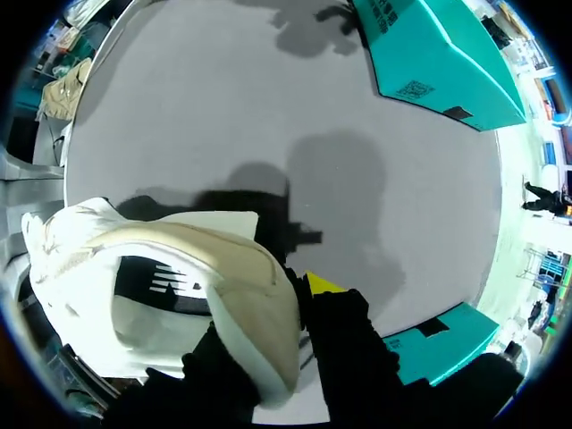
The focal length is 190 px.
Work out how far the surface at x=407, y=138 is from the camera's viewpoint. Answer in inches.
~9 inches
Is the surface at x=417, y=298 less than 4.2 inches out from the lens? Yes or no?
no
Please tell me the depth of the surface at x=391, y=98 as seen from the camera. Answer in inches.
~8 inches
From where this photo was taken, how far away is the surface at x=363, y=276 (inches)?
~9 inches
Work out how far the surface at x=289, y=146 is from the camera's viewpoint. Answer in inches.
~8 inches
what is distance of the surface at x=378, y=97 to the camera
Answer in inches.
~8 inches
Find the depth of the surface at x=289, y=199. Answer in inches.
~8 inches
